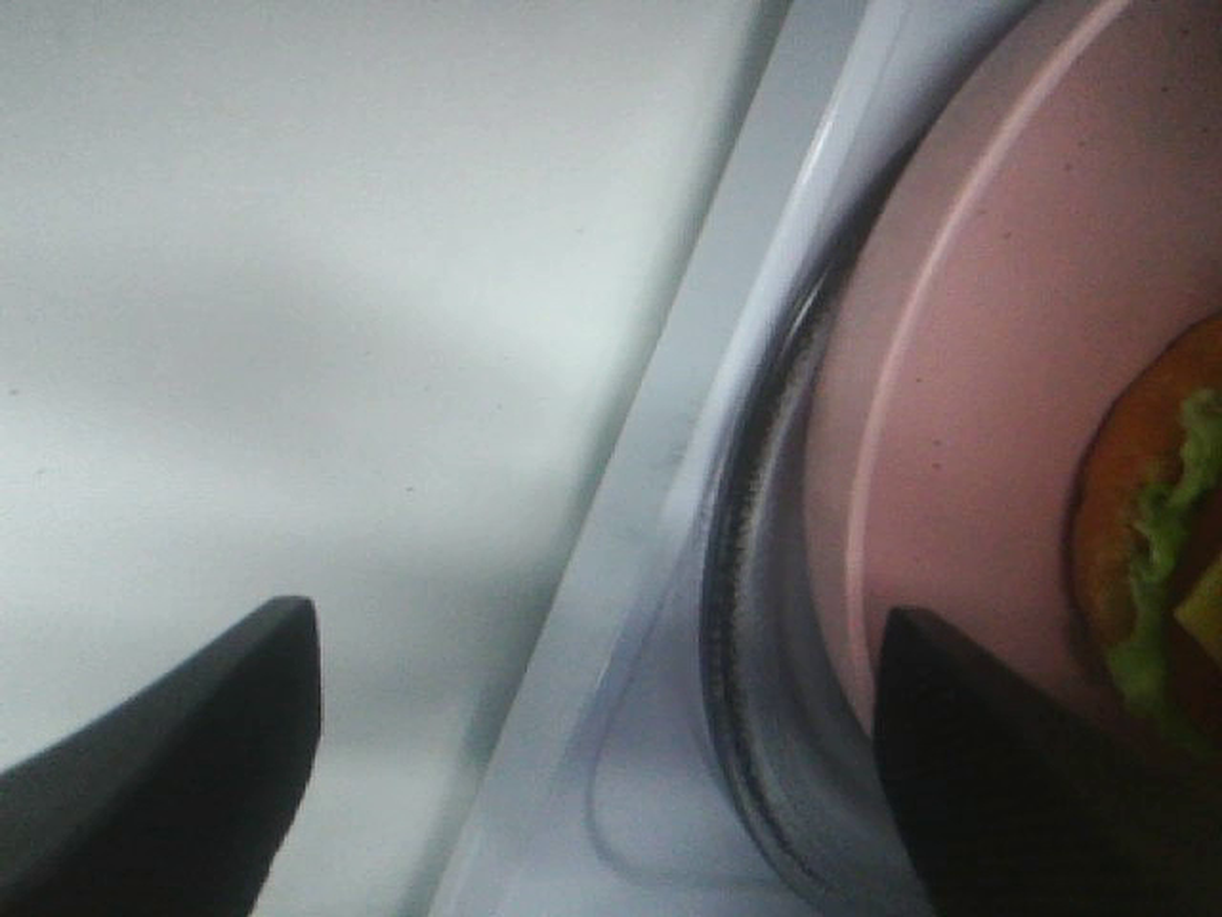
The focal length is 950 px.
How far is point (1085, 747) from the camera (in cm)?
8.8
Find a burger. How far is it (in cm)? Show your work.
Pixel: (1148, 514)
Endpoints: (1145, 369), (1145, 721)
Size in pixels = 721 − 369 = 352 px
Real size ≈ 7.7 cm
Depth = focal length × real size / size in pixels = 950 × 7.7 / 352 = 20.8 cm
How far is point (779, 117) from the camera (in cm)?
19.2
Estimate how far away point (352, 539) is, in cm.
21.9
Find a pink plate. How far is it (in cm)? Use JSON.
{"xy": [1041, 253], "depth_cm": 19.0}
